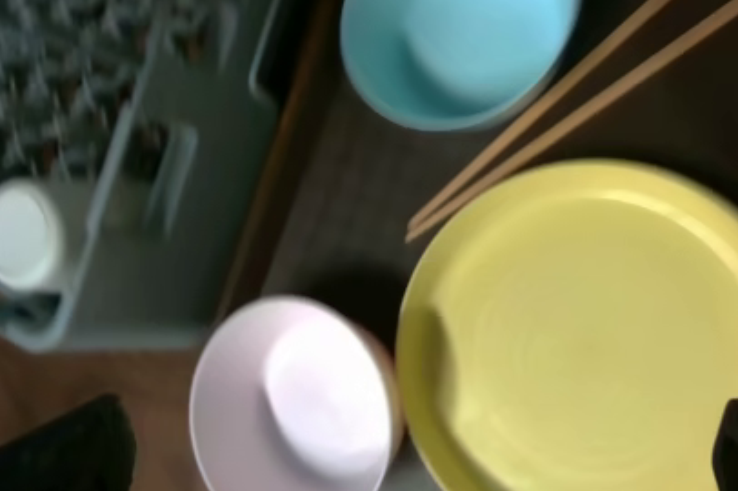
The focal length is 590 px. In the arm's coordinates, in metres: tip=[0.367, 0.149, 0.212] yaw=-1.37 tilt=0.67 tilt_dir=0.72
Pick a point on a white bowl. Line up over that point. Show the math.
White bowl: pixel (295, 411)
Spot straight below the gripper: (575, 362)
Gap right in the picture ≈ -0.159 m
Gap up in the picture ≈ -0.033 m
Picture right, in the arm's axes = (cos(yaw), sin(yaw)) = (cos(-1.37), sin(-1.37)) = (0.199, -0.980)
Picture up, in the arm's axes = (-sin(yaw), cos(yaw)) = (0.980, 0.199)
Move = gap right × picture right + gap up × picture up = -0.159 × (0.199, -0.980) + (-0.033) × (0.980, 0.199) = (-0.064, 0.149) m
Target = tip + move = (0.367, 0.149) + (-0.064, 0.149) = (0.303, 0.298) m
Distance to move = √((-0.064)² + 0.149²) = 0.162 m
Already lined up (within 0.02 m)? 0.162 ≥ 0.02, so no
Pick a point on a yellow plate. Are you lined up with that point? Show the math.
Yellow plate: pixel (606, 310)
Spot straight below the gripper: (575, 362)
Gap right in the picture ≈ 0.015 m
Gap up in the picture ≈ 0.025 m
Picture right, in the arm's axes = (cos(yaw), sin(yaw)) = (cos(-1.37), sin(-1.37)) = (0.199, -0.980)
Picture up, in the arm's axes = (-sin(yaw), cos(yaw)) = (0.980, 0.199)
Move = gap right × picture right + gap up × picture up = 0.015 × (0.199, -0.980) + 0.025 × (0.980, 0.199) = (0.027, -0.010) m
Target = tip + move = (0.367, 0.149) + (0.027, -0.010) = (0.394, 0.139) m
Distance to move = √(0.027² + (-0.010)²) = 0.029 m
Lined up (within 0.02 m)? 0.029 ≥ 0.02, so no
